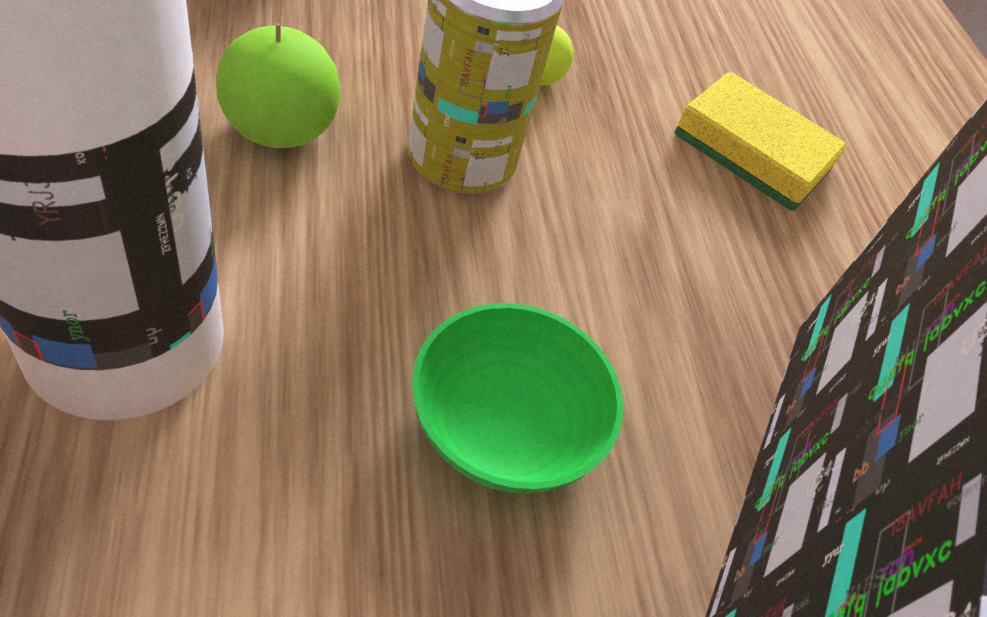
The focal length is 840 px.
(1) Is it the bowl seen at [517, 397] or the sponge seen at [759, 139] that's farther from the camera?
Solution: the sponge
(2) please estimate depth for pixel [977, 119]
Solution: 34.1 centimeters
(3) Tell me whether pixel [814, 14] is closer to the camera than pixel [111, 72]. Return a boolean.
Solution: false
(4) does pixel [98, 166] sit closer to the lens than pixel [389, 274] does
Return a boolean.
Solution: true
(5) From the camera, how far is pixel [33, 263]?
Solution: 27.9 centimeters
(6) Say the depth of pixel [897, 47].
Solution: 68.0 centimeters
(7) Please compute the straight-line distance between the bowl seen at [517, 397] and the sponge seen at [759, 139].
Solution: 25.1 centimeters
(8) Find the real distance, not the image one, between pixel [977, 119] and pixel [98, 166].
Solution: 33.1 centimeters
